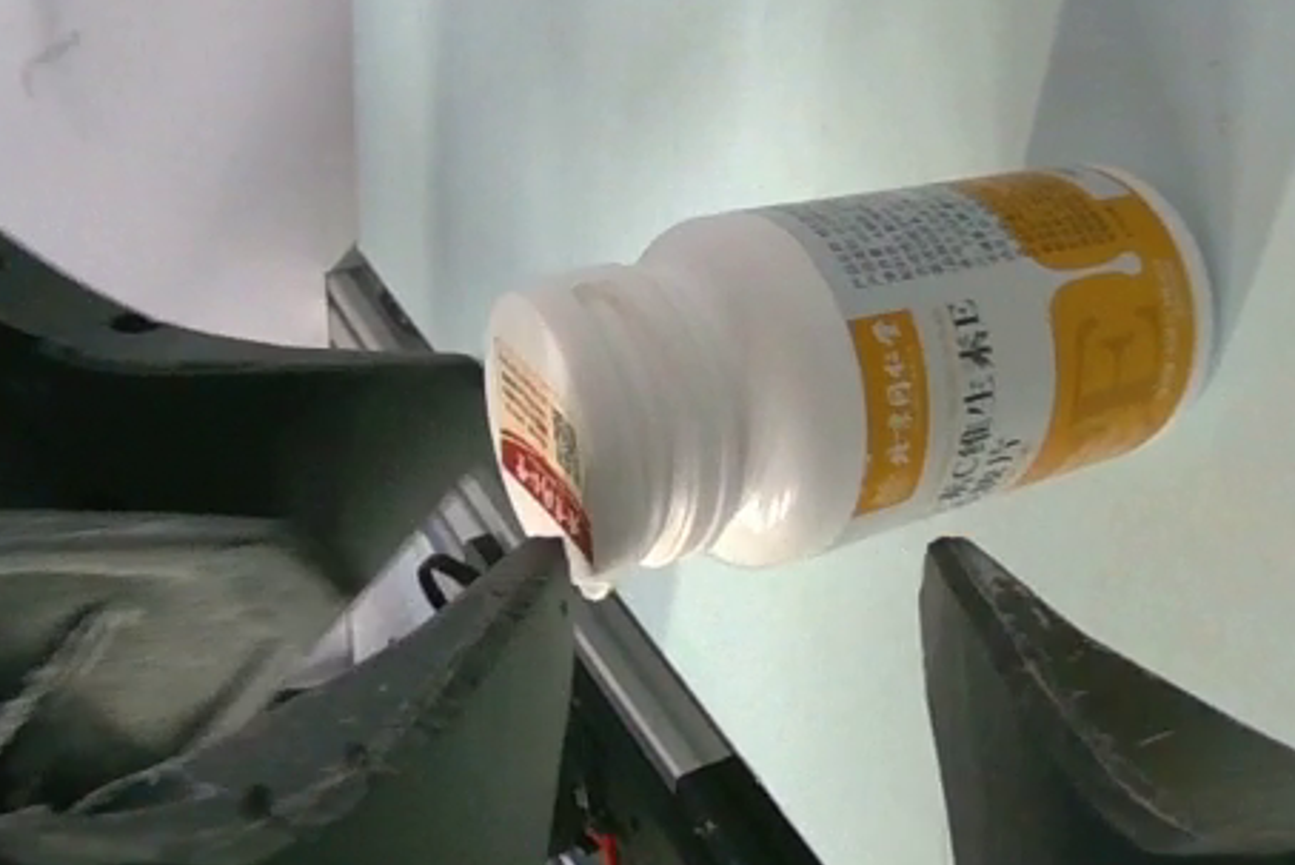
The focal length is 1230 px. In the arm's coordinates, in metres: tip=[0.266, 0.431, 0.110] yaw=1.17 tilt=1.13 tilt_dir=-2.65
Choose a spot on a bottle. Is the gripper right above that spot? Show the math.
Bottle: pixel (862, 358)
Going straight down, the gripper lands at: (853, 538)
Offset right in the image ~ -0.004 m
Offset up in the image ~ 0.022 m
Image right, in the arm's axes = (cos(yaw), sin(yaw)) = (cos(1.17), sin(1.17)) = (0.390, 0.921)
Image up, in the arm's axes = (-sin(yaw), cos(yaw)) = (-0.921, 0.390)
Move = offset right * image right + offset up * image up = -0.004 * (0.390, 0.921) + 0.022 * (-0.921, 0.390) = (-0.022, 0.005) m
Target = tip + move = (0.266, 0.431) + (-0.022, 0.005) = (0.244, 0.436) m
Distance to move = sqrt((-0.022)**2 + 0.005**2) = 0.023 m
Lined up (within 0.02 m)? 0.023 >= 0.02, so no
